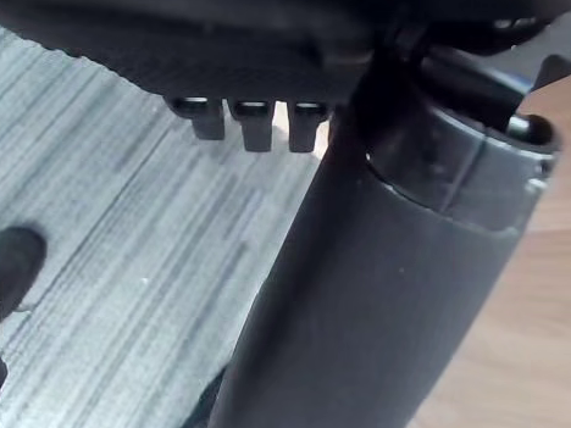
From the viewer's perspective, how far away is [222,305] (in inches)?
23.53

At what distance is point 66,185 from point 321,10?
22.58 inches

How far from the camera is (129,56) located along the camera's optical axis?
0.057 meters

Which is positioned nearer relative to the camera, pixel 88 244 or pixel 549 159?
pixel 549 159

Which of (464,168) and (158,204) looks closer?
(464,168)

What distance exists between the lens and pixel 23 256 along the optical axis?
491mm

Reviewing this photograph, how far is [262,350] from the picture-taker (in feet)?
0.210

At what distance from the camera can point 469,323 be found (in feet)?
0.196

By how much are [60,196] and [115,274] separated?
13.0 centimetres

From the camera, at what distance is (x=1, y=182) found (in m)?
0.501

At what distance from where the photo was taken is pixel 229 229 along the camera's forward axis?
0.613 metres

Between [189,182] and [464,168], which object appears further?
[189,182]

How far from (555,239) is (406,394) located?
579 mm

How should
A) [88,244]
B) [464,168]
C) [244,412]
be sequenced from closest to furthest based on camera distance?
[464,168]
[244,412]
[88,244]

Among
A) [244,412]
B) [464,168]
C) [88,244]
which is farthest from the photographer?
[88,244]

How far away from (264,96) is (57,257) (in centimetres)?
54.0

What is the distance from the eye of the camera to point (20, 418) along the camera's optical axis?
491 millimetres

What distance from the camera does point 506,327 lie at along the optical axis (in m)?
0.524

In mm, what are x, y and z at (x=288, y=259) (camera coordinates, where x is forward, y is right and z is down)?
(62, 1, 8)

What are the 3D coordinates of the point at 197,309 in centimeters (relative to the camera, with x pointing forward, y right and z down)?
(58.2, -13.6, 14.7)

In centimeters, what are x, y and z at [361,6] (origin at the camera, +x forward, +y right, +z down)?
(4.3, 0.9, -2.5)

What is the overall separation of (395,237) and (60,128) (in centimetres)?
59.4
